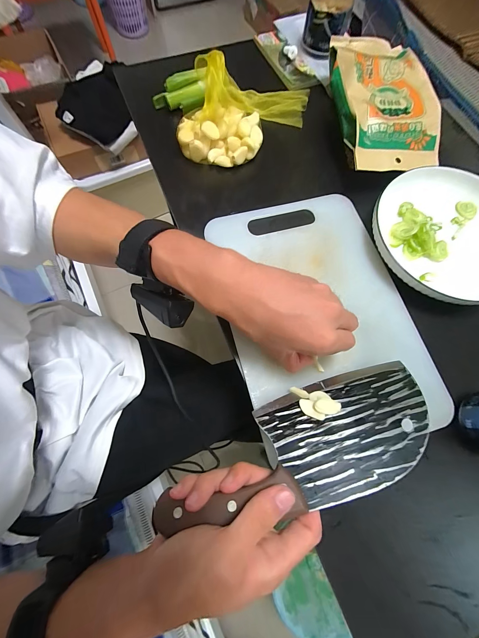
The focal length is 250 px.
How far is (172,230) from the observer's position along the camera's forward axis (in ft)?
0.728

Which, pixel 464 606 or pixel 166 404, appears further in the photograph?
pixel 166 404

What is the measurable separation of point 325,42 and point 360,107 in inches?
7.69

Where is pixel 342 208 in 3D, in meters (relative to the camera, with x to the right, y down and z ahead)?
(0.136, -0.146, 0.329)

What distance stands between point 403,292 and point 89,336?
46.4 centimetres

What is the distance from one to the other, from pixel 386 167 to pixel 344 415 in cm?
30.9

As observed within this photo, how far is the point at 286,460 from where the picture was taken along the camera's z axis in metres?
0.207

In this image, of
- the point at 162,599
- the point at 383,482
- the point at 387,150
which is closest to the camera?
the point at 162,599

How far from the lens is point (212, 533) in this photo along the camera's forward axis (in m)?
0.159

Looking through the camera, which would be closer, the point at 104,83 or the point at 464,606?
the point at 464,606

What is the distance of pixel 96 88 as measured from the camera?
0.757 m

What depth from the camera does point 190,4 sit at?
1.665 meters

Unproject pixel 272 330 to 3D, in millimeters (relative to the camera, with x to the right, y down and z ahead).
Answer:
(26, 9, 198)

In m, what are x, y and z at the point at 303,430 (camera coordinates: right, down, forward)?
(0.057, 0.099, 0.221)

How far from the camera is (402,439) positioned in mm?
205

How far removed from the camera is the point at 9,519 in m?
0.263

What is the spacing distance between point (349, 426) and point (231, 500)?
0.373 feet

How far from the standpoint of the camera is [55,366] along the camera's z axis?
37.9 centimetres

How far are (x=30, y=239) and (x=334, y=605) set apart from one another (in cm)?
103.7

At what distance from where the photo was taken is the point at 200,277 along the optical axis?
0.197 meters

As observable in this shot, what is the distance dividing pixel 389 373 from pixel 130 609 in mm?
263

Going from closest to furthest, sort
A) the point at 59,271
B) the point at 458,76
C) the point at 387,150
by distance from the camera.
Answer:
1. the point at 387,150
2. the point at 59,271
3. the point at 458,76

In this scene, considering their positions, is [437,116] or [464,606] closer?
[464,606]
